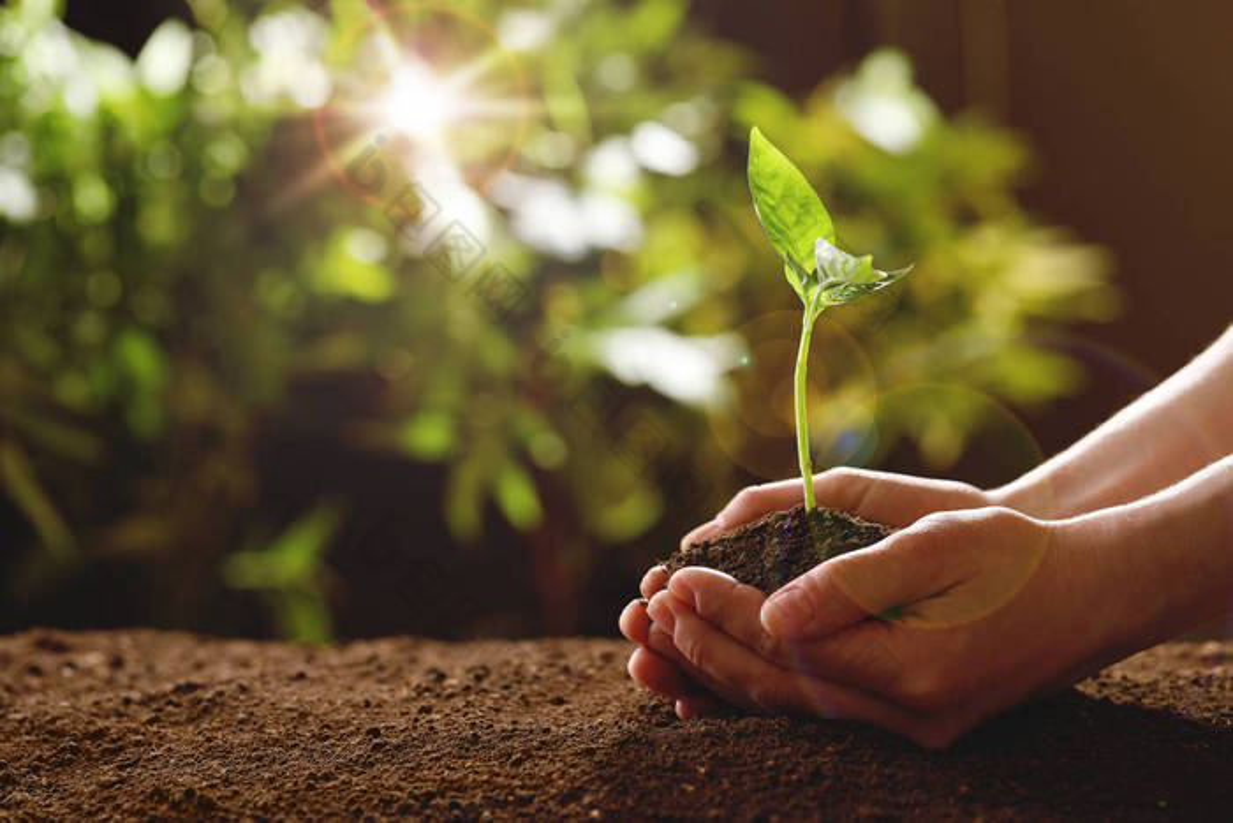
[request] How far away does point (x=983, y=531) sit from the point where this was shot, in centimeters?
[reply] I'd estimate 45.8 cm.
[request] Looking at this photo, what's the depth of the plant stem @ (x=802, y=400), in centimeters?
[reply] That's 49.3 cm.
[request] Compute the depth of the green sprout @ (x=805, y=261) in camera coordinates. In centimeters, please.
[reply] That's 48.3 cm.
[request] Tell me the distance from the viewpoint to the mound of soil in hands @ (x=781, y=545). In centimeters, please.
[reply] Somewhere near 50.5 cm.
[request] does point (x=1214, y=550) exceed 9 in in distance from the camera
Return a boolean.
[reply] true
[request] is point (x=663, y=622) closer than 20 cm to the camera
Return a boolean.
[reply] false
